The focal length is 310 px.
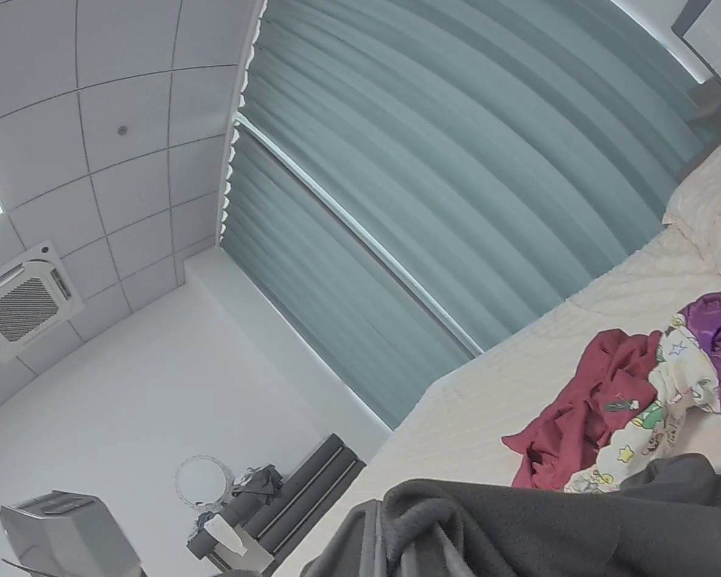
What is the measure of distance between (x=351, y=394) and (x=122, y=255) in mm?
2553

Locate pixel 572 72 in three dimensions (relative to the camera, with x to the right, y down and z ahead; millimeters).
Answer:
(854, -937, 1038)

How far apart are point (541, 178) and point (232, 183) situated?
2.554m

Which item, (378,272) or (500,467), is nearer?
(500,467)

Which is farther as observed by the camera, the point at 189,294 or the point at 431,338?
the point at 189,294

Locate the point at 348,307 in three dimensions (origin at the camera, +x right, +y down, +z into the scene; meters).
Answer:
(-0.103, 0.157, 2.585)

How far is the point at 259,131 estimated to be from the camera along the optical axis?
2.313 metres

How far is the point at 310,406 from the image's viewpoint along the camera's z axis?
288.0 cm

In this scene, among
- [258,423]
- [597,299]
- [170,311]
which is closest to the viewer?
[597,299]

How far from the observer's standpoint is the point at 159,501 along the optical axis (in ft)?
6.918

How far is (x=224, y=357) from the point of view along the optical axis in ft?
10.174

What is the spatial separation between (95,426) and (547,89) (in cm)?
403.3

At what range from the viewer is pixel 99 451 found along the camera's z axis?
2146mm

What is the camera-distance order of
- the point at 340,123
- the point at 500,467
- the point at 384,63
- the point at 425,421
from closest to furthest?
the point at 500,467 < the point at 425,421 < the point at 384,63 < the point at 340,123

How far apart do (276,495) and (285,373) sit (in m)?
1.143

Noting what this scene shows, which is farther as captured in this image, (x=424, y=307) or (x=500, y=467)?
(x=424, y=307)

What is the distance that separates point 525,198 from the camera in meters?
1.404

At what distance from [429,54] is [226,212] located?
2458 millimetres

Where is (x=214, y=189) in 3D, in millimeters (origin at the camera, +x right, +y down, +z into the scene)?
(-1385, -966, 2872)

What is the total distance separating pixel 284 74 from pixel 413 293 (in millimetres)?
1717

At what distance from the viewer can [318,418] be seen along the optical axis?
2890 mm

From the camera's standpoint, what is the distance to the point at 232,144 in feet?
8.417

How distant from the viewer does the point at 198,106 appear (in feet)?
6.803
